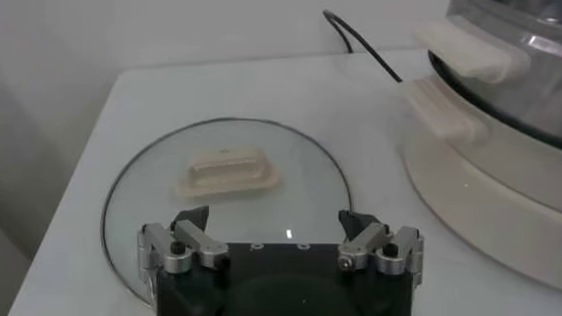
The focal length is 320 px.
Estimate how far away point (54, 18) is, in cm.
52.2
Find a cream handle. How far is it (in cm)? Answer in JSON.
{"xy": [227, 173], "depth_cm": 34.4}
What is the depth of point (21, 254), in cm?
65.0
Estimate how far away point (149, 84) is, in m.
0.56
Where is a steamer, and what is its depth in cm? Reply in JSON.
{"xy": [511, 53], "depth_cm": 21.8}
